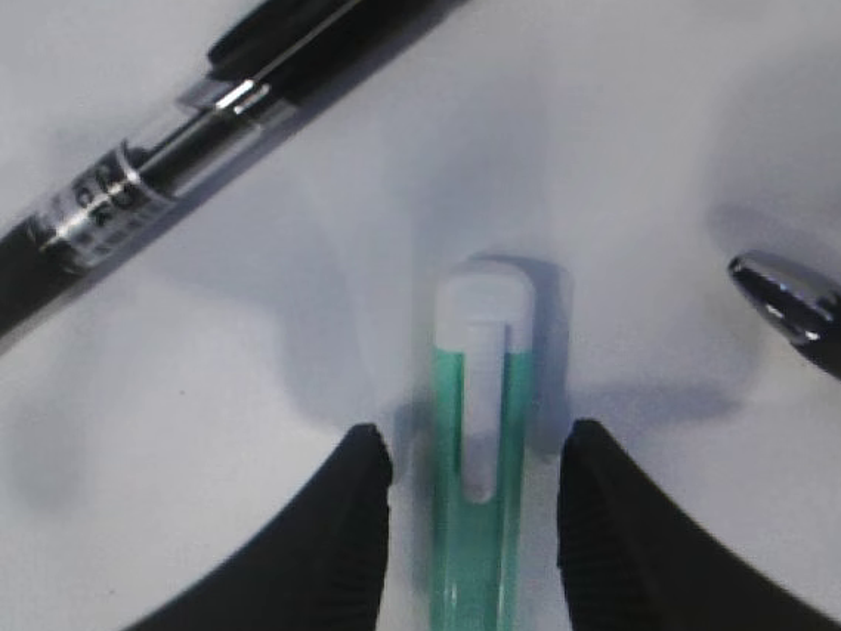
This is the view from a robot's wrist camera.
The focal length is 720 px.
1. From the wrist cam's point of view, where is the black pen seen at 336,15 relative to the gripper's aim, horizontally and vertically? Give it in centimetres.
1.8 left / 6.6 up
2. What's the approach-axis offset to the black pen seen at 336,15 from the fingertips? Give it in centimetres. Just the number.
0.9
